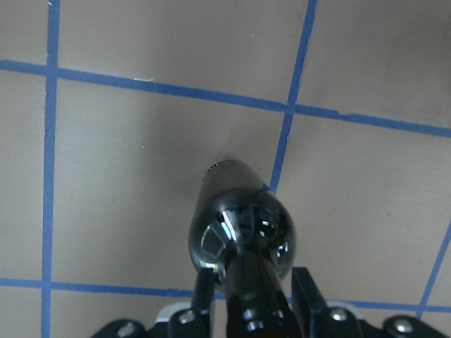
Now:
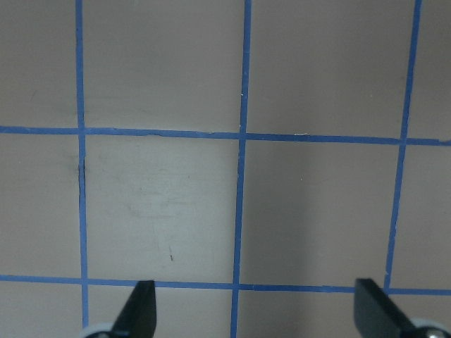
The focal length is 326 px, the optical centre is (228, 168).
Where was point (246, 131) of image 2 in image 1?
[59, 64]
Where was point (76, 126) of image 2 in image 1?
out of view
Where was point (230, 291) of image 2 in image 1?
[39, 291]
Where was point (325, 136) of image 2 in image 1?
[180, 88]
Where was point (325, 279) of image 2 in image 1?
[172, 281]
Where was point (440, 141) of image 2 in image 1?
[340, 114]
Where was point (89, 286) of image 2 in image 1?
out of view
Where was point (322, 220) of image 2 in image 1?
[171, 206]
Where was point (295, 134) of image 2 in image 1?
[135, 79]
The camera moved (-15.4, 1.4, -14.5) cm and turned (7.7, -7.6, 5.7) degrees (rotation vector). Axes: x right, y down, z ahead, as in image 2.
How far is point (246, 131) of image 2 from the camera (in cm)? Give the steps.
Same point in image 1: (59, 64)
Lens distortion: small
With the camera's turn undone = (59, 64) rotated by (-7.7, 7.6, -5.7) degrees = (108, 129)
Shift in x = 108 - 246 = -138 px
Pixels from centre = 108 - 228 = -120 px
Depth = (focal length * move right - pixels from centre * move ahead) / shift = (326 * (-15.4) - (-120) * (-14.5)) / (-138) = (-5020.4 - 1740) / (-138) = -6760.4 / (-138) = 49.0 cm
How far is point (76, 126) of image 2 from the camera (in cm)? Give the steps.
Same point in image 1: out of view, so can't triangulate
Depth: about 48.6 cm
